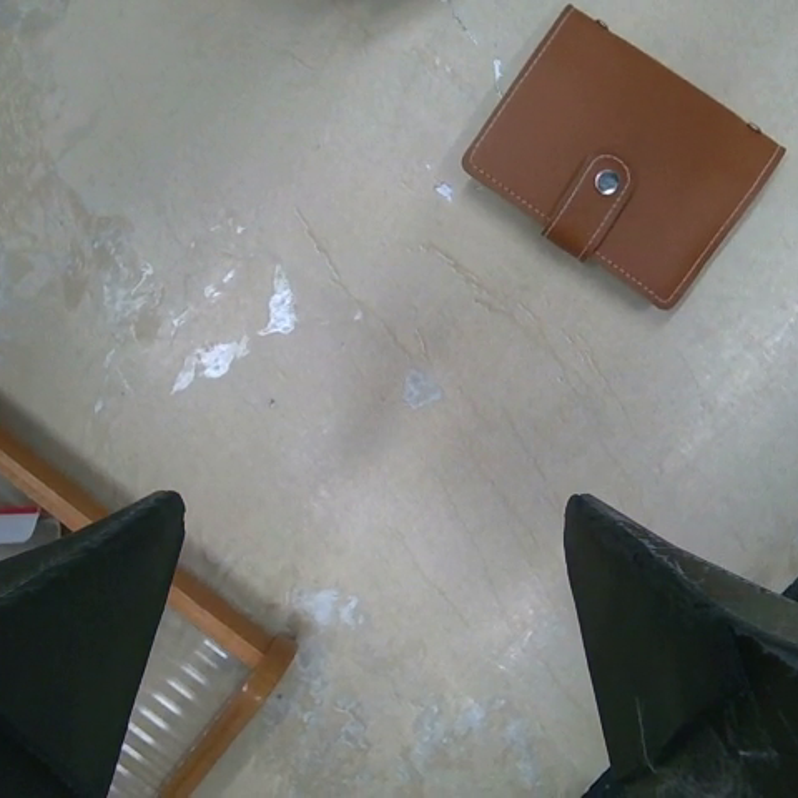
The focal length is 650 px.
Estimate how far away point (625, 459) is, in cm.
28.0
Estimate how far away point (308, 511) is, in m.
0.29
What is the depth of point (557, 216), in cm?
25.3
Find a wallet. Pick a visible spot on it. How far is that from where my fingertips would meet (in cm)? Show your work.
Where the fingertips would meet: pixel (373, 513), depth ≈ 14.8 cm
Wallet: pixel (639, 170), depth ≈ 25.4 cm
Ahead = object depth − fingertip depth = 25.4 − 14.8 = 10.6 cm
Right of the fingertips ≈ 9.9 cm
Down from the fingertips ≈ -11.7 cm
Total distance = √(ahead² + right² + down²) = √(10.6² + 9.9² + (-11.7)²) = 18.6 cm
